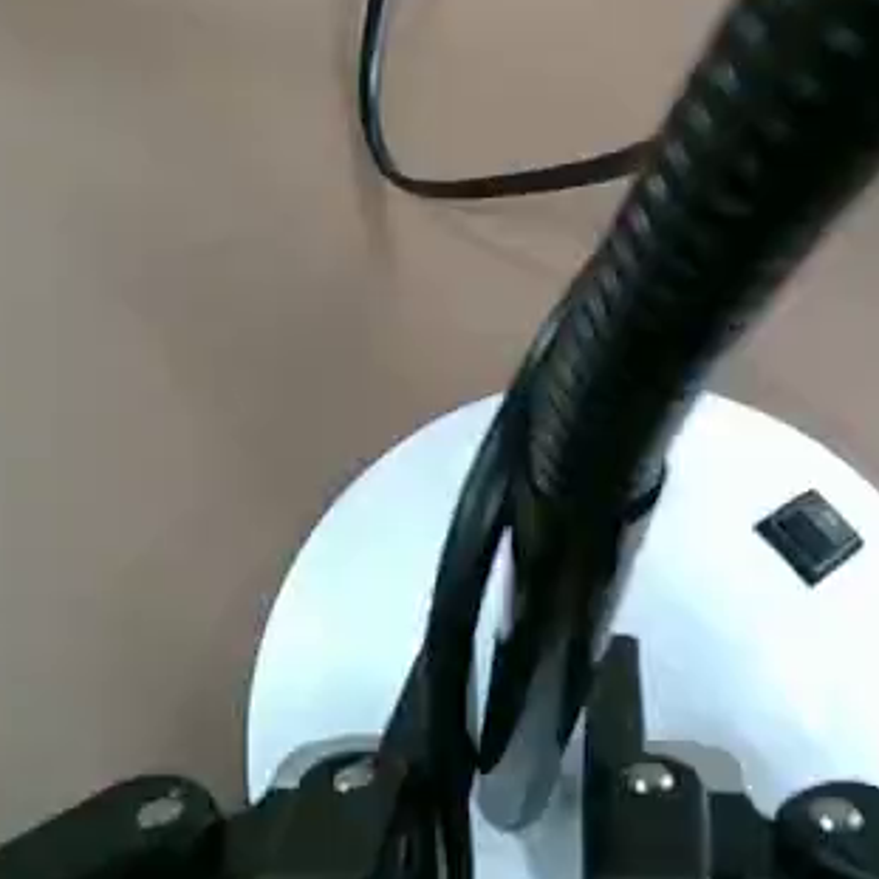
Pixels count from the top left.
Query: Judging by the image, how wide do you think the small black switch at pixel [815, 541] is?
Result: The physical width of the small black switch at pixel [815, 541] comes out to 1.6 cm.
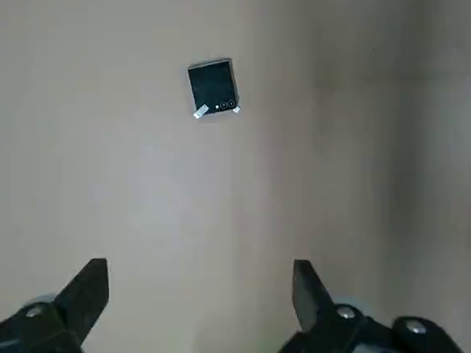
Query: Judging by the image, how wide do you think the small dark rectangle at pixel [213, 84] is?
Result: The physical width of the small dark rectangle at pixel [213, 84] comes out to 7.2 cm.
